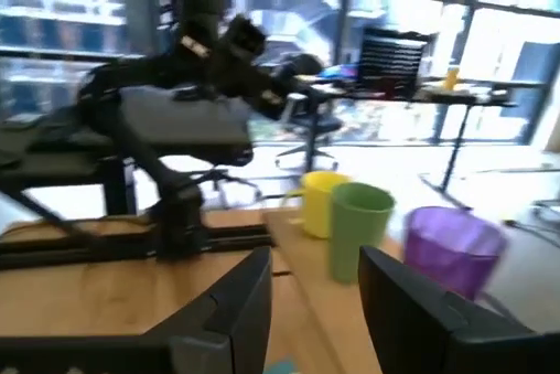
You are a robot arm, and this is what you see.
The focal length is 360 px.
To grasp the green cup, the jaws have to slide right.
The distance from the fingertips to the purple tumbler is 11.7 inches.
